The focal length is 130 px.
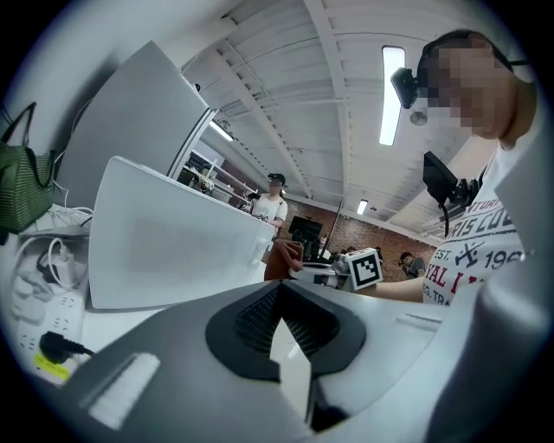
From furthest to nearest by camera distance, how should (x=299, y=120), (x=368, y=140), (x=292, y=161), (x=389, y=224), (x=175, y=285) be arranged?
(x=389, y=224) → (x=292, y=161) → (x=299, y=120) → (x=368, y=140) → (x=175, y=285)

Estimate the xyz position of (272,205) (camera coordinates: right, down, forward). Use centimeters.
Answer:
(-6.6, -16.5, 161.6)

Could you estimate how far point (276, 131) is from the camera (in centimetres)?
257.9

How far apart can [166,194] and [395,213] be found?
5334 millimetres

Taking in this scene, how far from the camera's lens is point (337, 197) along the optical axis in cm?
457.2

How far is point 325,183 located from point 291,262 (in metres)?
4.38

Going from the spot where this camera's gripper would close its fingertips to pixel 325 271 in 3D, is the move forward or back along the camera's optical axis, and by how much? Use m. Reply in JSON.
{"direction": "forward", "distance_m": 0.138}

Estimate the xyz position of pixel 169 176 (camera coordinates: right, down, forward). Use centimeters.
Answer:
(-56.8, -22.0, 55.3)

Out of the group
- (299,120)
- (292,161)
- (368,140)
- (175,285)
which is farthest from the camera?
(292,161)

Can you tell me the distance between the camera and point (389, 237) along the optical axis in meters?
4.05

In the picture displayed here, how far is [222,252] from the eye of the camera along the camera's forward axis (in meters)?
0.30

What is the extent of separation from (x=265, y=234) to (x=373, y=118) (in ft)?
7.51

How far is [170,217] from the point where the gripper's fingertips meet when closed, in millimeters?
206

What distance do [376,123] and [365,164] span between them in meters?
1.14

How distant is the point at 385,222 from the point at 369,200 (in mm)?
1412

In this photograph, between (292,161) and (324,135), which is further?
(292,161)

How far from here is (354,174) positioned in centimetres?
294.1

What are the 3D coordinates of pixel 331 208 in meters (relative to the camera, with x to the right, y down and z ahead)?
(2.190, -0.428, 5.024)

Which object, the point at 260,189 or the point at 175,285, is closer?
the point at 175,285

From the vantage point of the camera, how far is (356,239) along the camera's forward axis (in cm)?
454.6

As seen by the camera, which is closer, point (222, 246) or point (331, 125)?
point (222, 246)

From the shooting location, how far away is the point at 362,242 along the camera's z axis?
4.42 m

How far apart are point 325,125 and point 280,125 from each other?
3.033ft

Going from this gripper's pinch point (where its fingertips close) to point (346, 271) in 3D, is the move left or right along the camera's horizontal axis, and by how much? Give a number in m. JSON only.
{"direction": "right", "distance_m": 0.130}

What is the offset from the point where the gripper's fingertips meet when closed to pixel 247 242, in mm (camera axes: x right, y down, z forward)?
(-95, 16, 256)

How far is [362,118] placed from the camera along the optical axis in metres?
1.47

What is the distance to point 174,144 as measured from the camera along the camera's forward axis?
50.9 centimetres
